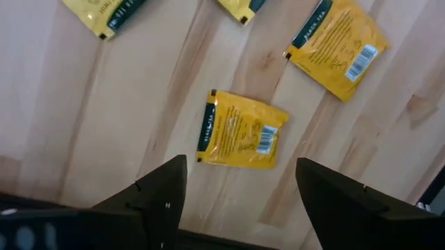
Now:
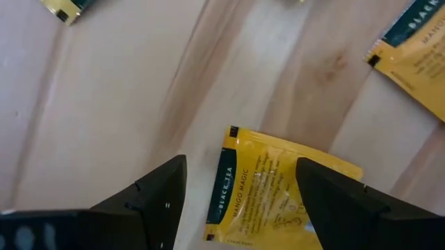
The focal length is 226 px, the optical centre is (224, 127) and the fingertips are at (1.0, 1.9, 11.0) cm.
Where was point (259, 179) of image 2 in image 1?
[228, 121]
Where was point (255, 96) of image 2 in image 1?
[225, 75]
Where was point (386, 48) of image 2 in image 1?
[294, 49]
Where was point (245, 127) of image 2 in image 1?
[220, 90]
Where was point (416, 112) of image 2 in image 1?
[314, 84]
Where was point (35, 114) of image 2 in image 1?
[83, 102]
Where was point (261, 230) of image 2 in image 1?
[230, 153]
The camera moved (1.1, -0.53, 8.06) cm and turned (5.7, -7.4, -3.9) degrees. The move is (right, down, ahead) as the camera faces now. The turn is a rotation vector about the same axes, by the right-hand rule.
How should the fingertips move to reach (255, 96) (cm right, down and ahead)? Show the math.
In image 1: (225, 75)
Lens distortion: small
Without the rotation = (225, 75) rotated by (-5.7, 7.4, 3.9) degrees = (257, 99)
Disparity in y = 99 - 96 = 3 px, too small to triangulate
Depth by eye ≈ 11.0 cm
Right of the camera = (x - centre x) · depth / focal length = (255 - 224) · 11.0 / 226 = 1.5 cm
Down from the camera = (y - centre y) · depth / focal length = (96 - 127) · 11.0 / 226 = -1.5 cm
From the fingertips = (right, down, depth) - fingertips = (1.5, -1.5, 11.0) - (1.0, 1.9, 11.0) = (0.5, -3.4, 0.0) cm
Would the fingertips close on that exact spot? no
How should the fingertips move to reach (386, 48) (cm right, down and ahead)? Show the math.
In image 1: (294, 49)
Lens distortion: small
Without the rotation = (294, 49) rotated by (-5.7, 7.4, 3.9) degrees = (330, 76)
Disparity in x = 330 - 386 = -56 px
Pixels from centre = 330 - 224 = 106 px
Depth = (focal length · move right - pixels from centre · move ahead) / disparity = (226 · 1.1 - 106 · 8.06) / (-56) = (248.6 - 854.36) / (-56) = -605.76 / (-56) = 10.8 cm
Right of the camera = (x - centre x) · depth / focal length = (386 - 224) · 10.8 / 226 = 7.7 cm
Down from the camera = (y - centre y) · depth / focal length = (48 - 127) · 10.8 / 226 = -3.8 cm
From the fingertips = (right, down, depth) - fingertips = (7.7, -3.8, 10.8) - (1.0, 1.9, 11.0) = (6.7, -5.7, -0.2) cm
Would the fingertips close on that exact spot? no
